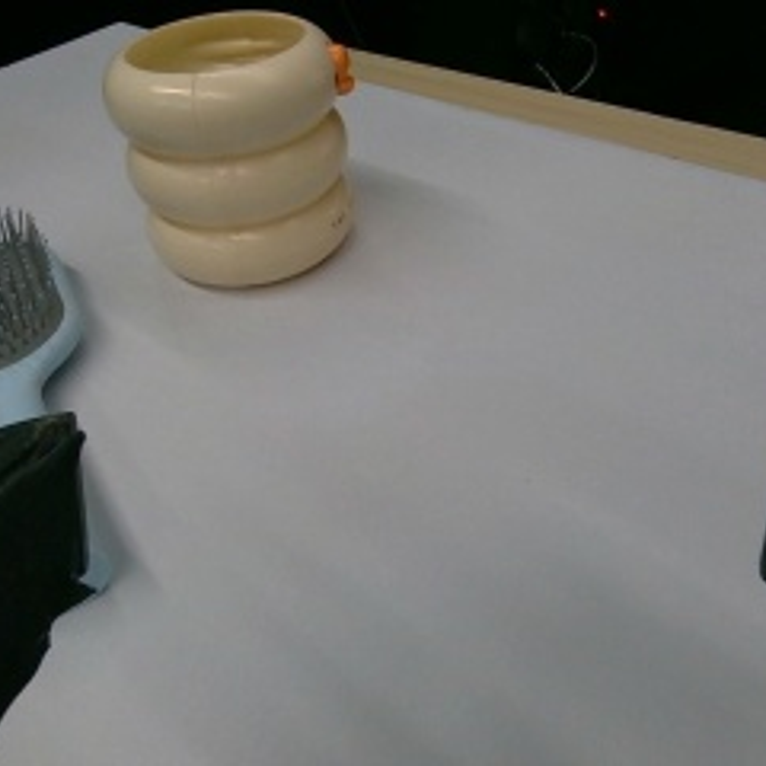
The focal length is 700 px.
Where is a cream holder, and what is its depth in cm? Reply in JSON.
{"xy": [225, 84], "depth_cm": 26.8}
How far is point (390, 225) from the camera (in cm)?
35.9
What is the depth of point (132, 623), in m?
0.21
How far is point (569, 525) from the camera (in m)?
0.22
